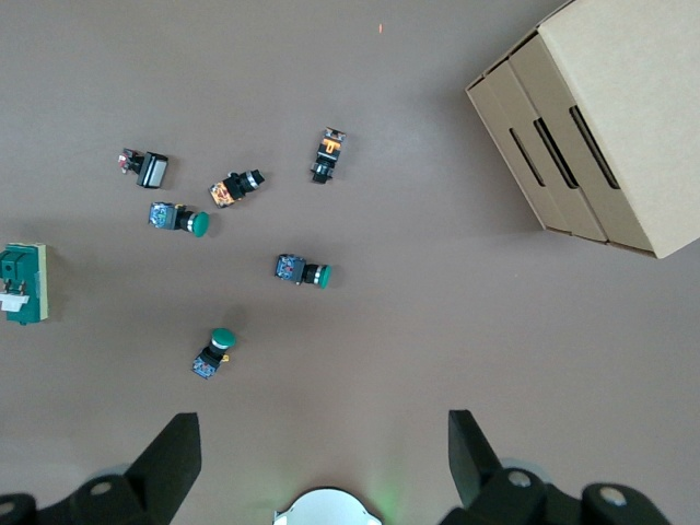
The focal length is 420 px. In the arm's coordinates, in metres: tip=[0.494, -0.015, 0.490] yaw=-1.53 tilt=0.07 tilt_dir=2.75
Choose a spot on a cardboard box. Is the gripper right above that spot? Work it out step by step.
Cardboard box: at (586, 108)
Spot straight below the gripper: (351, 245)
Error right in the picture ~ 0.215 m
Error up in the picture ~ 0.155 m
Picture right, in the arm's axes = (cos(yaw), sin(yaw)) = (cos(-1.53), sin(-1.53)) = (0.041, -0.999)
Picture up, in the arm's axes = (-sin(yaw), cos(yaw)) = (0.999, 0.041)
Move = error right * picture right + error up * picture up = 0.215 * (0.041, -0.999) + 0.155 * (0.999, 0.041) = (0.164, -0.208) m
Goal = tip + move = (0.494, -0.015) + (0.164, -0.208) = (0.658, -0.223) m
Length of the move = sqrt(0.164**2 + (-0.208)**2) = 0.265 m
Lined up (within 0.02 m)? 0.265 >= 0.02, so no
